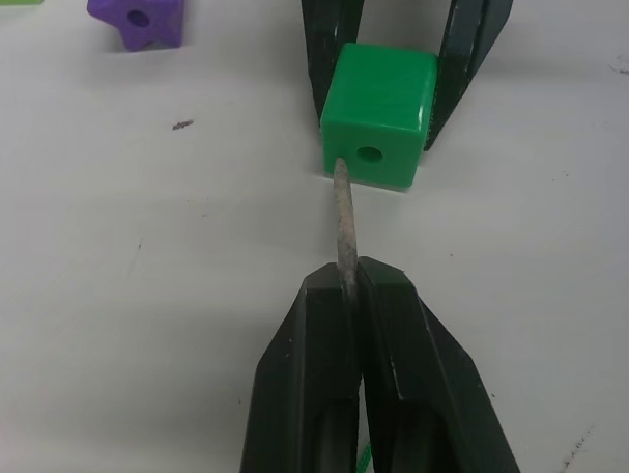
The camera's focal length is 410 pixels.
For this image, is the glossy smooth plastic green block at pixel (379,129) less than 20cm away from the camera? yes
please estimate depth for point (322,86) 12.7cm
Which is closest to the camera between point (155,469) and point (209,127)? point (155,469)
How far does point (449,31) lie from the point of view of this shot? 11.1cm
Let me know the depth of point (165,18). 15.0cm
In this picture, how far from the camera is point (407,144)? 11.1cm
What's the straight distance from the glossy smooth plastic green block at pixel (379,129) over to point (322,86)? 3.0cm
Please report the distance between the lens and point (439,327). 7.0cm
